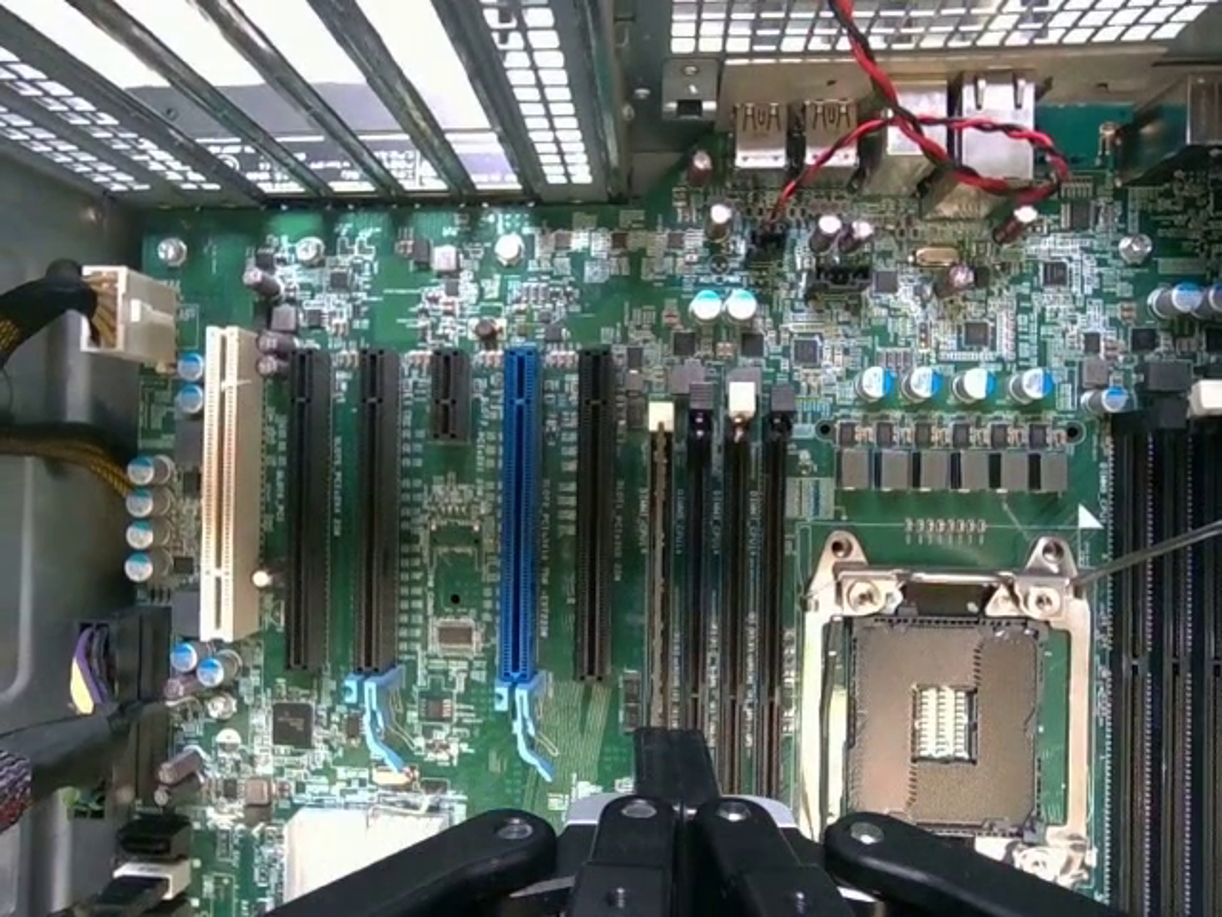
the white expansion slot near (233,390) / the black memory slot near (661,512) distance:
12.1 cm.
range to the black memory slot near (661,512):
20.5 cm.
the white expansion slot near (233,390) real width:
1.5 cm.
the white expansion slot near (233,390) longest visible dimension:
8.5 cm.
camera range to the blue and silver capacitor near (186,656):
21.0 cm.
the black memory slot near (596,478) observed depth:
20.3 cm.
